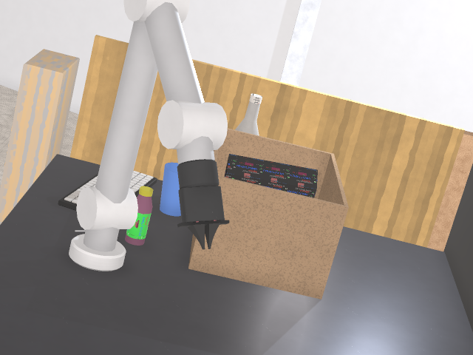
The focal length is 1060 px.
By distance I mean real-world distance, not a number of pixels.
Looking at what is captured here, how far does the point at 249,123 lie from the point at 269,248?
0.48 metres

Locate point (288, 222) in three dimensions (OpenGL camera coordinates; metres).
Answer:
(0.112, -0.097, -2.277)

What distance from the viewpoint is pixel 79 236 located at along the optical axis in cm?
224.4

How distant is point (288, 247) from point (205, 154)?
465 millimetres

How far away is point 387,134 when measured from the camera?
3.07 metres

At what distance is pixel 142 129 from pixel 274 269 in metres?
0.44

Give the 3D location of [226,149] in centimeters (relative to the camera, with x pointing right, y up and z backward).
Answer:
(-2.5, 7.0, -263.5)

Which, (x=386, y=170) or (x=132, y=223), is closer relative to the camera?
(x=132, y=223)

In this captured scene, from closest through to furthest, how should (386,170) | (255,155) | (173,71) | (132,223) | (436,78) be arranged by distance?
(173,71)
(132,223)
(255,155)
(386,170)
(436,78)

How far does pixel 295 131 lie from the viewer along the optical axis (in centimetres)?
308.5

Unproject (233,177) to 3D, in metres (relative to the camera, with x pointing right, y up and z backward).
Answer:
(-0.007, -0.001, -2.354)

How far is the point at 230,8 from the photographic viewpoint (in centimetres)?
513.7

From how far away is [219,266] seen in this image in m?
2.31

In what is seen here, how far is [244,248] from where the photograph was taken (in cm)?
229.6

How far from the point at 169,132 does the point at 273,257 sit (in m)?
0.50

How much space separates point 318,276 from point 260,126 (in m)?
0.86

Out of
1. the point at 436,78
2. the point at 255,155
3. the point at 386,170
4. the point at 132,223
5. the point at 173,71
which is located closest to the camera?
the point at 173,71

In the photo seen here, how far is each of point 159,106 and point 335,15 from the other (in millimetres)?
2044

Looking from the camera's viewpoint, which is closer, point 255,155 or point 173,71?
point 173,71

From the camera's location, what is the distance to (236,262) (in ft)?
7.57

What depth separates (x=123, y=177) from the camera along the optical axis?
215.0cm

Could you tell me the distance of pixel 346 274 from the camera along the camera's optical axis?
2512 mm

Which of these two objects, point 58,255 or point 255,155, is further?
point 255,155
